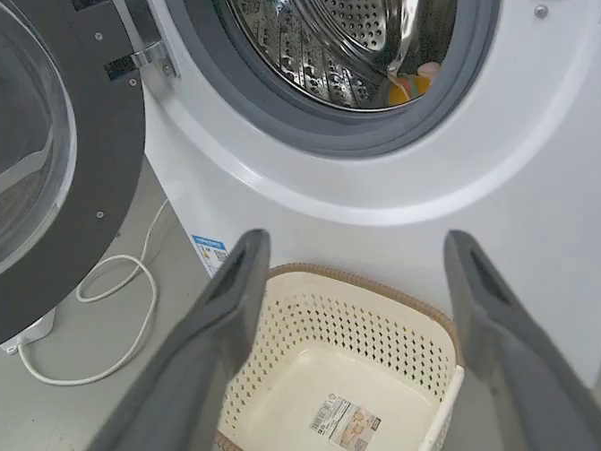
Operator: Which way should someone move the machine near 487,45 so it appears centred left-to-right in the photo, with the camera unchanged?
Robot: left
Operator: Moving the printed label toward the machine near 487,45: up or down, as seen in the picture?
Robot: up
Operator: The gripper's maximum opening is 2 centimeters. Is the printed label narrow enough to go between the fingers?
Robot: no
